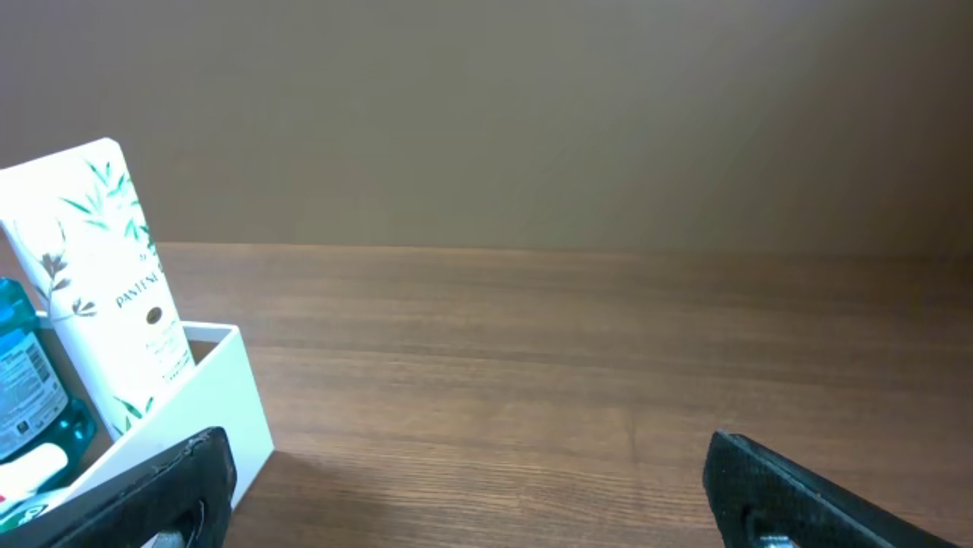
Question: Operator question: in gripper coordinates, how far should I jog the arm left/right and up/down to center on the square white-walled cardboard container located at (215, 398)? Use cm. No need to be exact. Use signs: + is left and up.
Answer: 15, -11

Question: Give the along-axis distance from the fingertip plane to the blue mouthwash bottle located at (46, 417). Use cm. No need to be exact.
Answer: 16

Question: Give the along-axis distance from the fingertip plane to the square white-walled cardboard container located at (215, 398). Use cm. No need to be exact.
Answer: 15

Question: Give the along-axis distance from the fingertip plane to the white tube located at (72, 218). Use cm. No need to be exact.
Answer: 13

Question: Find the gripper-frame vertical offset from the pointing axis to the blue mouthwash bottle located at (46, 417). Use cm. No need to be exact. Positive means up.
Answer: -14

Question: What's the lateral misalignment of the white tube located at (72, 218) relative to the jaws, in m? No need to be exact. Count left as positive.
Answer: 0.18

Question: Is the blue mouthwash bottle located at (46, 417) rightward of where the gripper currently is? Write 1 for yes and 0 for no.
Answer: 0

